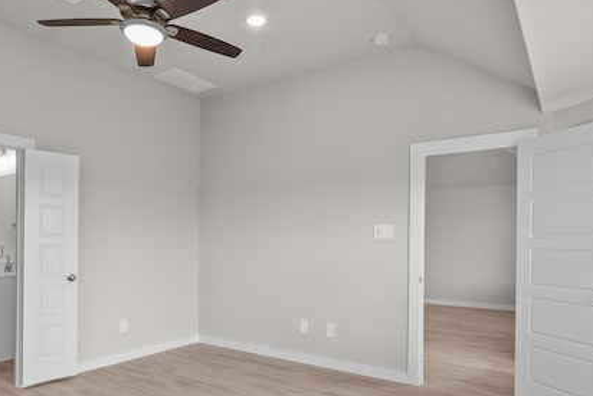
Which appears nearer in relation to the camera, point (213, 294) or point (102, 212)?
point (102, 212)

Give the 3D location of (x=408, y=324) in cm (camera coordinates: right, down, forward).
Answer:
(101, 117, 398)

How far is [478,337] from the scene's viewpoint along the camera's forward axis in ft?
19.8

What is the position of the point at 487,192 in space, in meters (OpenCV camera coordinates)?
(3.80, -0.08, 9.10)

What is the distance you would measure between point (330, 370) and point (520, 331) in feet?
5.74

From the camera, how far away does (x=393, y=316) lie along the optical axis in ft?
13.4

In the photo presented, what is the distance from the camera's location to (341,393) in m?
3.60

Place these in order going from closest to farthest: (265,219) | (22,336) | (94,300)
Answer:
1. (22,336)
2. (94,300)
3. (265,219)

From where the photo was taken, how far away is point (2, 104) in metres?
3.53

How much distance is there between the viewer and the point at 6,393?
10.7 ft

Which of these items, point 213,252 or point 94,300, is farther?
point 213,252

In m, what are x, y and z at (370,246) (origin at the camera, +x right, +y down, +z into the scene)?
(0.71, 0.49, 4.26)

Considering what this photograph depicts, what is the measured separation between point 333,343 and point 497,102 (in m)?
2.66

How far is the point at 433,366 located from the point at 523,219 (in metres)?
1.90

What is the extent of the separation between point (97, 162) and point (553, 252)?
161 inches

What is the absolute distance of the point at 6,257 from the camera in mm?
5129

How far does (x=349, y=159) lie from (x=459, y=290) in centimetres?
602

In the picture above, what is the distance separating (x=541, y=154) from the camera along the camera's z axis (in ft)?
11.4

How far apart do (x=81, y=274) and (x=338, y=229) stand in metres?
2.62

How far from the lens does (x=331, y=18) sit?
12.0 ft

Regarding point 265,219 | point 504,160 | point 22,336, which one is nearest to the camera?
point 22,336

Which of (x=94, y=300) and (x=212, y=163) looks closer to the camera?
(x=94, y=300)

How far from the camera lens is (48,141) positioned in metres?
3.85
